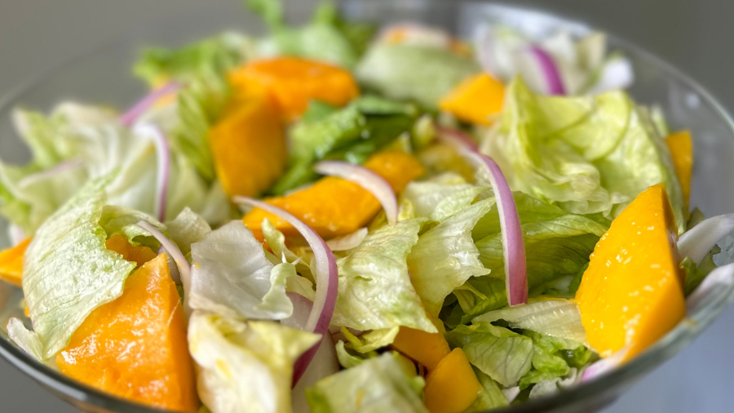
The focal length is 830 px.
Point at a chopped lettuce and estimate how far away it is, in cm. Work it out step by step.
Location: (582, 151)
Edge pixels: (494, 130), (677, 177)
Apparent size = sqrt((677 - 494)^2 + (177 - 130)^2) = 189 px
True size ≈ 5.9 cm
Distance from the camera = focal length * true size / apparent size = 830 * 5.9 / 189 = 25.9 cm
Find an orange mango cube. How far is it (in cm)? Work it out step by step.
Location: (338, 199)
Edge pixels: (252, 230), (422, 166)
Apparent size = sqrt((422 - 252)^2 + (230 - 166)^2) = 182 px
True size ≈ 5.6 cm
Distance from the camera = focal length * true size / apparent size = 830 * 5.6 / 182 = 25.5 cm
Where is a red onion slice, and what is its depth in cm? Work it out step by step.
Location: (320, 277)
Edge pixels: (291, 215), (317, 350)
Apparent size = sqrt((317 - 291)^2 + (350 - 215)^2) = 137 px
True size ≈ 3.6 cm
Distance from the camera = focal length * true size / apparent size = 830 * 3.6 / 137 = 21.8 cm
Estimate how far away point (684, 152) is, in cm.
26.2
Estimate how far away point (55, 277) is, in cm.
22.6
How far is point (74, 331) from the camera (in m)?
0.215
